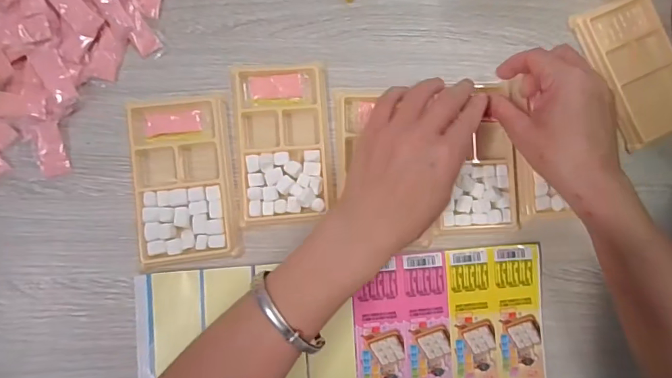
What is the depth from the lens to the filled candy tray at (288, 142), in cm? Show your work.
Opposite edges: (276, 67), (290, 221)
True size across the line of sight ≈ 13.1 cm
Apparent size = sqrt((290 - 276)^2 + (221 - 67)^2) = 155 px
Focal length ≈ 440 px
Distance = focal length * true size / apparent size = 440 * 13.1 / 155 = 37.2 cm
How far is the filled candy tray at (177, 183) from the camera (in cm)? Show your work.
Opposite edges: (171, 99), (190, 263)
True size across the line of sight ≈ 13.4 cm
Apparent size = sqrt((190 - 171)^2 + (263 - 99)^2) = 165 px
Distance = focal length * true size / apparent size = 440 * 13.4 / 165 = 35.7 cm
